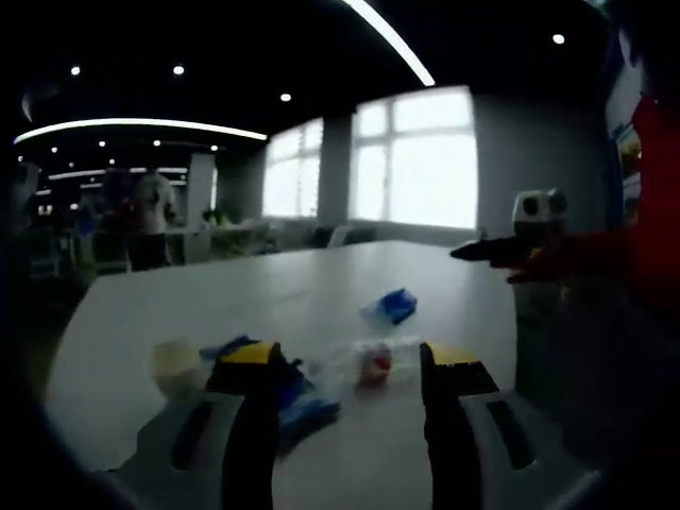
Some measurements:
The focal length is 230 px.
**Question:** Okay, the paper cup at column 176, row 367 versus the white table at column 277, row 292: which one's closer to the camera?
(a) the white table
(b) the paper cup
**Answer:** b

**Question:** Depth estimate for the blue wrapper at column 392, row 306, please.
(a) 2.6 ft
(b) 1.7 ft
**Answer:** b

**Question:** Say which is nearer to the lens: point column 448, row 119 or point column 377, row 130.
(a) point column 377, row 130
(b) point column 448, row 119
**Answer:** b

